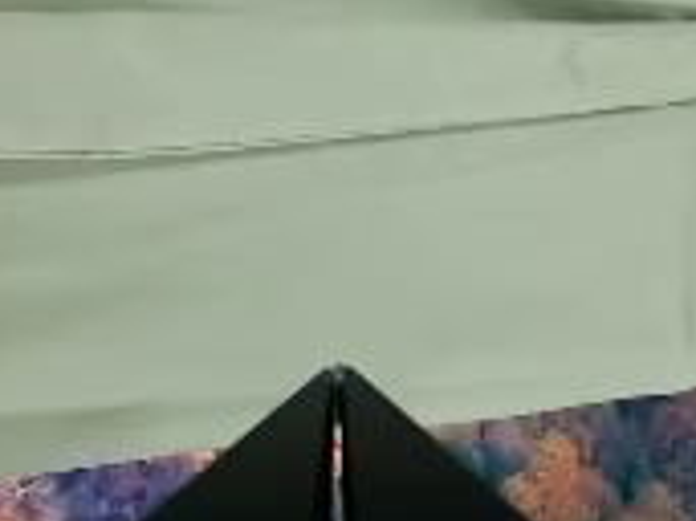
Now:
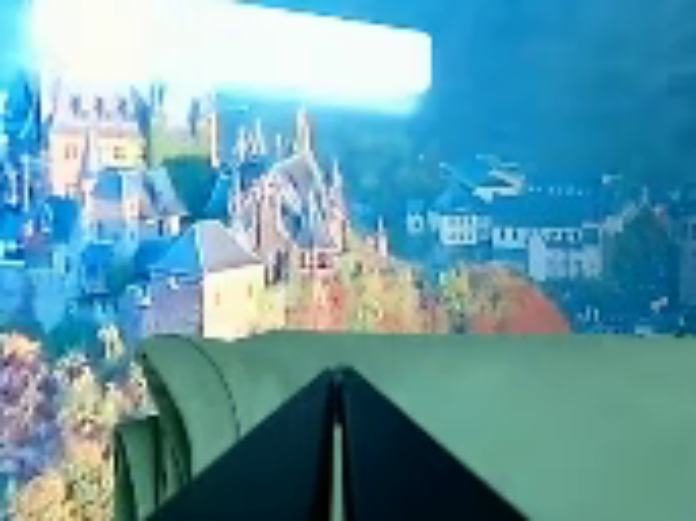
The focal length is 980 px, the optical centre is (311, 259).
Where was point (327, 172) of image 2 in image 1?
out of view
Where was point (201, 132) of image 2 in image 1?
out of view
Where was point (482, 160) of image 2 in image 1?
out of view
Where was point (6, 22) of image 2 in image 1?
out of view
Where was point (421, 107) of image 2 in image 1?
out of view
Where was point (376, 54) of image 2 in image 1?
out of view
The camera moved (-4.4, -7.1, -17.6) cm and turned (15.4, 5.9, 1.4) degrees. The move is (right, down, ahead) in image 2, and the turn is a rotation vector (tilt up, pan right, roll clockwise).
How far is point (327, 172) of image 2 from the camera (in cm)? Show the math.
Match in image 1: out of view, so can't triangulate
Depth ≈ 46.4 cm
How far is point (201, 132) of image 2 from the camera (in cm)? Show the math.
Match in image 1: out of view, so can't triangulate
Depth ≈ 43.8 cm
